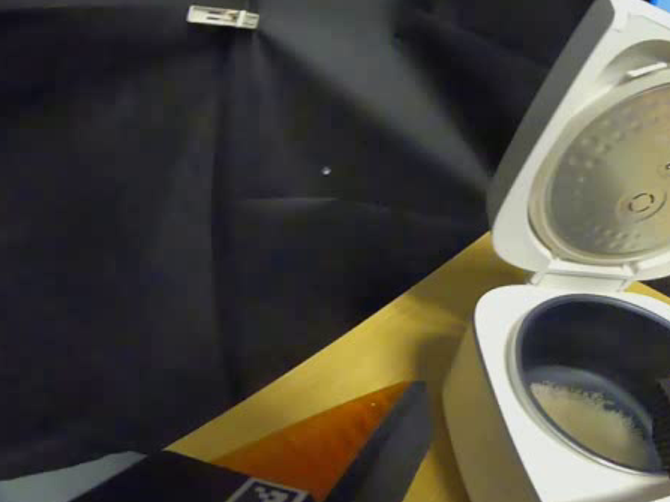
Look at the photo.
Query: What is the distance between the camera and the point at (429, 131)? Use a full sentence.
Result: Along the camera's viewing axis, the point at (429, 131) is 690 millimeters out.
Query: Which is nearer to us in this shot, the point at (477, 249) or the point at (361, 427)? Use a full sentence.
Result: Comparing the point at (477, 249) with the point at (361, 427), the nearer to the camera is the point at (361, 427).
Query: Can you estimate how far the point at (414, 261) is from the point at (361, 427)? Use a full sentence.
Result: The point at (414, 261) lies at a distance from the point at (361, 427) of about 769 millimeters.
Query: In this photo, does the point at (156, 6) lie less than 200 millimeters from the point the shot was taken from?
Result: No.
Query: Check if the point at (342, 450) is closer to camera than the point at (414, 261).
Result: Yes.
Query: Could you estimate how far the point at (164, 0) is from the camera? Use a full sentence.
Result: In camera coordinates, the point at (164, 0) has a depth of 488 millimeters.
